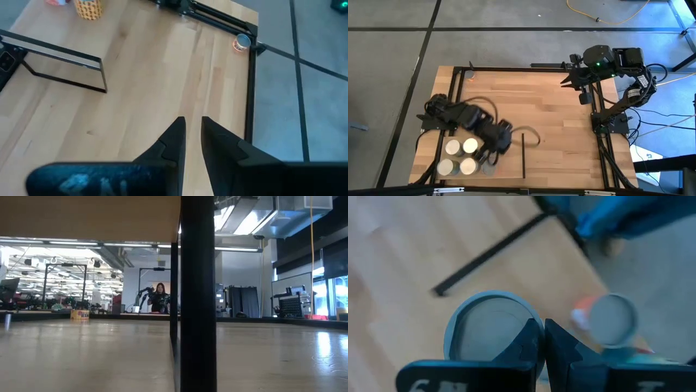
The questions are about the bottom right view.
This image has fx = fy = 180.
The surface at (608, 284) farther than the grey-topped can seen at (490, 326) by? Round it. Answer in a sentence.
The surface at (608, 284) is farther from the camera than the grey-topped can seen at (490, 326) by 107cm.
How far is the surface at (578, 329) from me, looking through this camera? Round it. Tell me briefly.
The depth of the surface at (578, 329) is 26cm.
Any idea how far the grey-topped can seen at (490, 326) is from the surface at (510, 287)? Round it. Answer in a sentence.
The surface at (510, 287) lies at a distance from the grey-topped can seen at (490, 326) of about 14cm.
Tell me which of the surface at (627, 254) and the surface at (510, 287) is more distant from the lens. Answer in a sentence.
For the surface at (627, 254) versus the surface at (510, 287), the deeper object is the surface at (627, 254).
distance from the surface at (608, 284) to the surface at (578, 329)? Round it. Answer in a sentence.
distance from the surface at (608, 284) to the surface at (578, 329) is roughly 106cm
